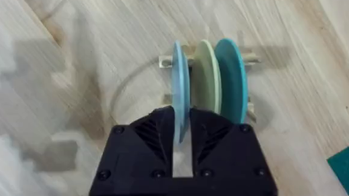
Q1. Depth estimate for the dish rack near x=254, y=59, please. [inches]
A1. 11.4 in.

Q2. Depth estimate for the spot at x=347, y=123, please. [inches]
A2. 12.2 in.

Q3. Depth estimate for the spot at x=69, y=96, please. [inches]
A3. 12.5 in.

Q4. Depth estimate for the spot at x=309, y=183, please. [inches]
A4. 12.9 in.

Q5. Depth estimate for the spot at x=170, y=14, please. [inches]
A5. 11.5 in.

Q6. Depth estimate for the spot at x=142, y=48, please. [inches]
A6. 11.9 in.

